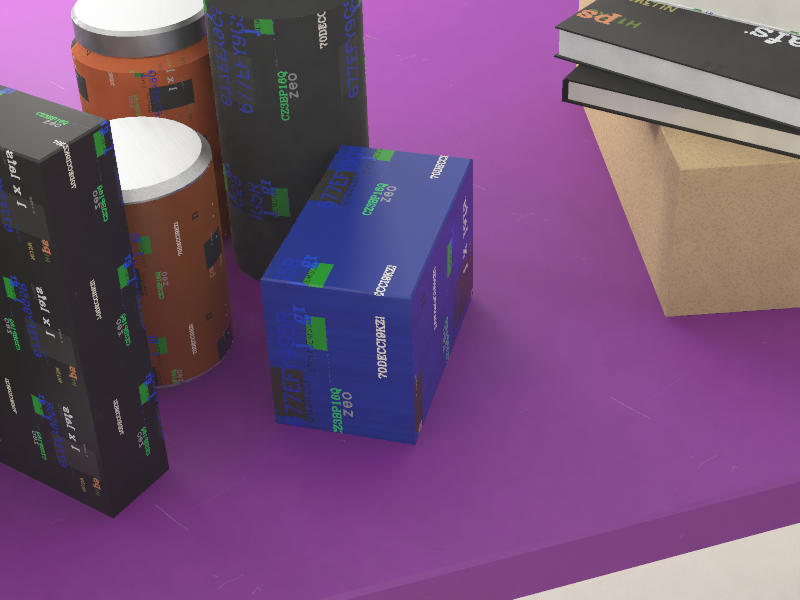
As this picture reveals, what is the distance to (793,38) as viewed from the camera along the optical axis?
68.3cm

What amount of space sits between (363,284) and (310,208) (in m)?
0.066

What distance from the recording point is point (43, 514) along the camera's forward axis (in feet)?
1.951

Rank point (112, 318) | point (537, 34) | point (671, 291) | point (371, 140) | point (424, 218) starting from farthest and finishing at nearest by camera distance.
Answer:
point (537, 34), point (371, 140), point (671, 291), point (424, 218), point (112, 318)

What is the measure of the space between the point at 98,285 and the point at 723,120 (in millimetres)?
306

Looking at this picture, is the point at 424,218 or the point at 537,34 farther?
the point at 537,34

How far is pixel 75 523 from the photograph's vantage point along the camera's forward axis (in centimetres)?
59.0

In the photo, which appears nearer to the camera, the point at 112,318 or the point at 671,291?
the point at 112,318

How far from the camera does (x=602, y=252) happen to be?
74.3cm

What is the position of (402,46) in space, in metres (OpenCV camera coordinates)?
(0.002, -0.173, 0.953)

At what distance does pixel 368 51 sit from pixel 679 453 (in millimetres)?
434

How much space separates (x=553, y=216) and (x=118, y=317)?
300mm

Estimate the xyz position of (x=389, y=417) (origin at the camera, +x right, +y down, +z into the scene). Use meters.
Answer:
(-0.005, 0.052, 0.617)

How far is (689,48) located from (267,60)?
204 mm

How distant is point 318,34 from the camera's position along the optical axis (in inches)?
25.47

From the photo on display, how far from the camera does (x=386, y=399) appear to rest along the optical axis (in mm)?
611

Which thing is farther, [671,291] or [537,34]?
[537,34]

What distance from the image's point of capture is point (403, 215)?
2.056 feet

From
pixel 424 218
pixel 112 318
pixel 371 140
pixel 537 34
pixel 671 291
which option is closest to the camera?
pixel 112 318

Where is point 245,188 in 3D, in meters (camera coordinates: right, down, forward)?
(-0.077, -0.056, 0.699)

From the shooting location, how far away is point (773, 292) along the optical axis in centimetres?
69.0

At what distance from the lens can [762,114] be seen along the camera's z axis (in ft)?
2.142

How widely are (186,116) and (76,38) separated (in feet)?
0.218
